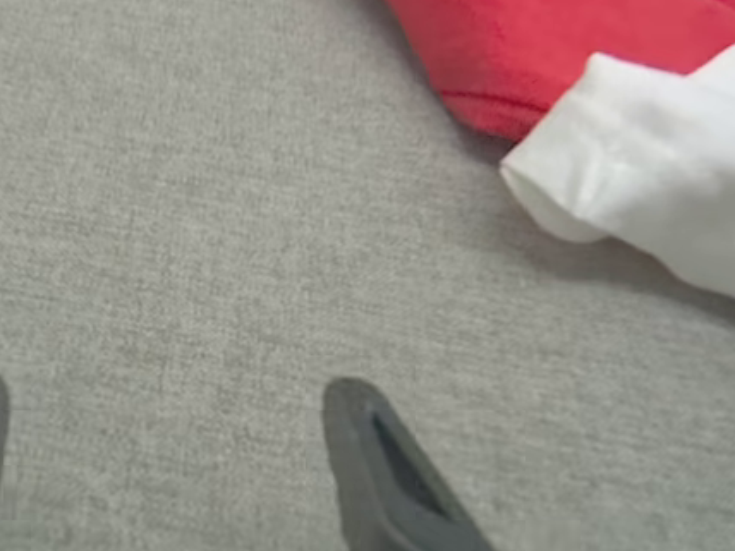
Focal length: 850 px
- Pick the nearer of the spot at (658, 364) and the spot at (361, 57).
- the spot at (658, 364)
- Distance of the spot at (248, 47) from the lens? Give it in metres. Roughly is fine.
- 0.21 m
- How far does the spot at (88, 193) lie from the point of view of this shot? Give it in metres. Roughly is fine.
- 0.16 m
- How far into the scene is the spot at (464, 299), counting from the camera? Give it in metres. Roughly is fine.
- 0.17 m
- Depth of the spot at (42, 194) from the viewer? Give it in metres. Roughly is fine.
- 0.15 m
